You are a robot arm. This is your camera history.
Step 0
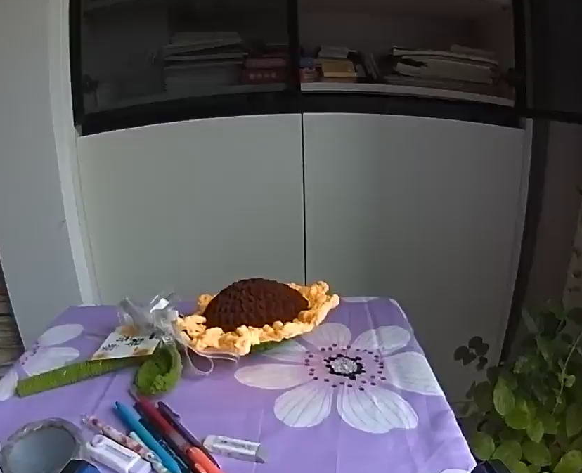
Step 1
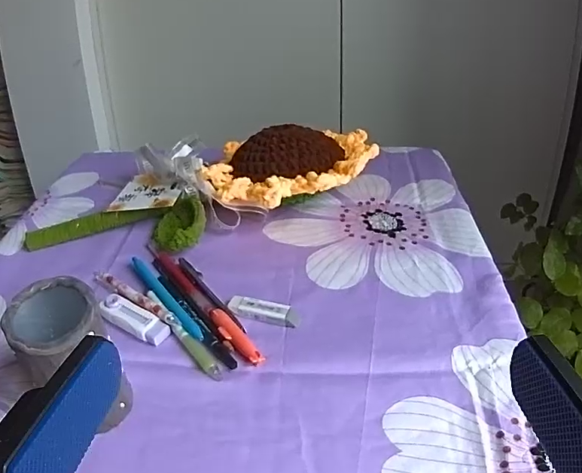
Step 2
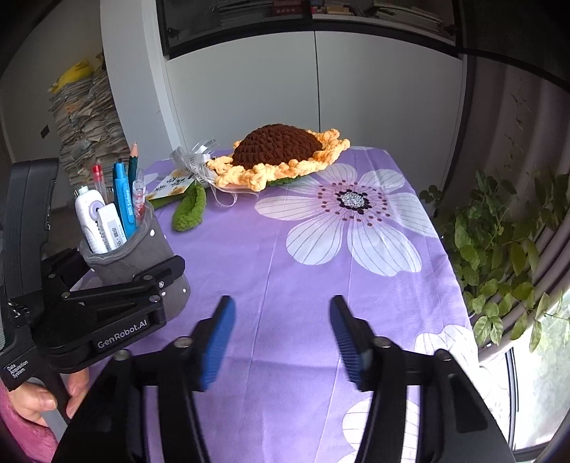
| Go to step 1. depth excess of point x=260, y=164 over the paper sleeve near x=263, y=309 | 11.0 centimeters |
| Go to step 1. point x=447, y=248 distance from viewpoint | 48.7 centimeters |
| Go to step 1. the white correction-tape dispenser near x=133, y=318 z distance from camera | 39.5 centimeters |
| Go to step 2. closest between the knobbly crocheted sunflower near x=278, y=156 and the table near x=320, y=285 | the table |
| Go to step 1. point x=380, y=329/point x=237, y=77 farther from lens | point x=237, y=77 |
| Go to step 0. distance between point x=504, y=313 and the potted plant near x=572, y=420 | 49.3 centimeters |
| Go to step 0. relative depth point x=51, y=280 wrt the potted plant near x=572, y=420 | 39.3 centimeters |
